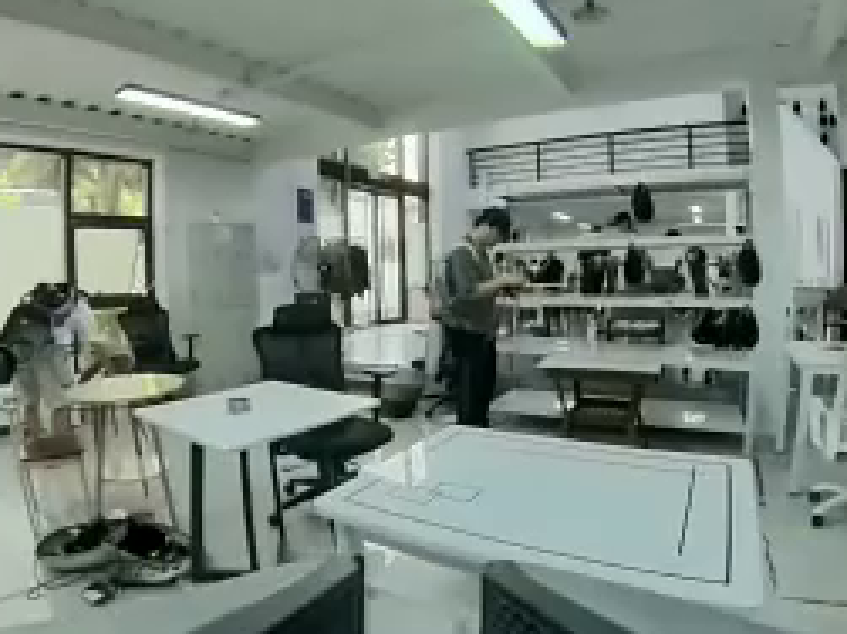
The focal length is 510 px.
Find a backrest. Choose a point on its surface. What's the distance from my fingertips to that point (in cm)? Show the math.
Where the fingertips would meet: pixel (398, 560), depth ≈ 10.7 cm
Backrest: pixel (291, 352), depth ≈ 268.1 cm
Ahead = object depth - fingertip depth = 268.1 - 10.7 = 257.4 cm
Right of the fingertips ≈ -73.7 cm
Down from the fingertips ≈ 11.8 cm
Total distance = √(ahead² + right² + down²) = √(257.4² + (-73.7)² + 11.8²) = 268.0 cm
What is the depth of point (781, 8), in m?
2.445
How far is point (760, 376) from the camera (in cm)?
305.8
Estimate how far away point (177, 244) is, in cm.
488.5
